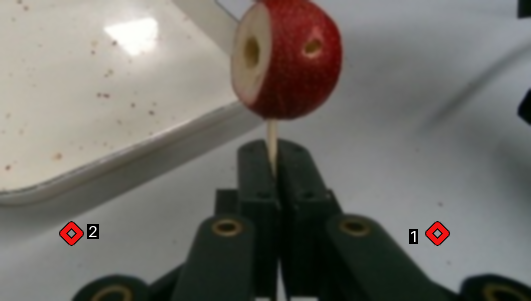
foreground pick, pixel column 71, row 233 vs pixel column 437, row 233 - Pixel column 71, row 233
